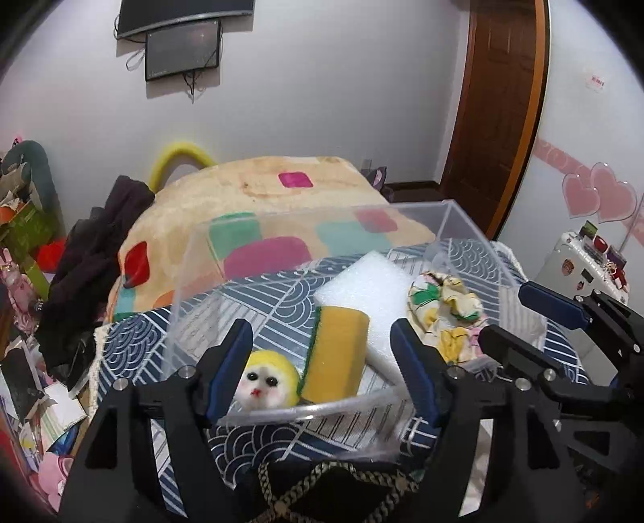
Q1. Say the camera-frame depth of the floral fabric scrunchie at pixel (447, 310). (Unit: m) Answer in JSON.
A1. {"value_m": 0.171}

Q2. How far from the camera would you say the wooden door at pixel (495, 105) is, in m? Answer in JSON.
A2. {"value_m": 1.272}

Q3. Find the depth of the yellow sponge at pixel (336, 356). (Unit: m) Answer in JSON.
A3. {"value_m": 0.141}

